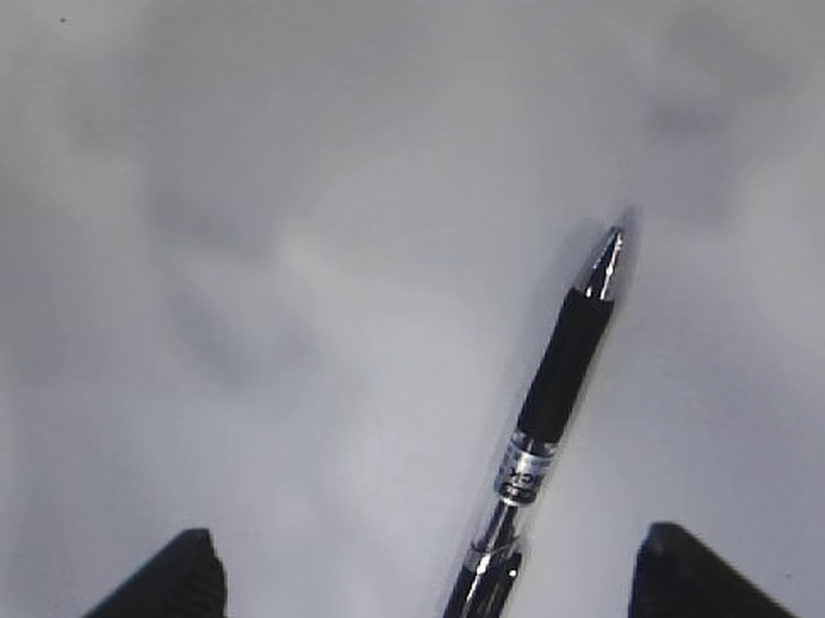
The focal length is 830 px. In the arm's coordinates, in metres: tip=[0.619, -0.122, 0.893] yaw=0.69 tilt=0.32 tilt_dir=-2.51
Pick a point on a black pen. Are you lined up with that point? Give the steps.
Black pen: at (491, 561)
Spot straight below the gripper: (539, 328)
Offset right in the image ~ -0.006 m
Offset up in the image ~ -0.060 m
Image right, in the arm's axes = (cos(yaw), sin(yaw)) = (cos(0.69), sin(0.69)) = (0.771, 0.637)
Image up, in the arm's axes = (-sin(yaw), cos(yaw)) = (-0.637, 0.771)
Move = offset right * image right + offset up * image up = -0.006 * (0.771, 0.637) + (-0.060) * (-0.637, 0.771) = (0.034, -0.050) m
New position = tip + move = (0.619, -0.122) + (0.034, -0.050) = (0.653, -0.172) m
Length of the move = sqrt(0.034**2 + (-0.050)**2) = 0.060 m
Lined up (within 0.02 m)? 0.060 >= 0.02, so no
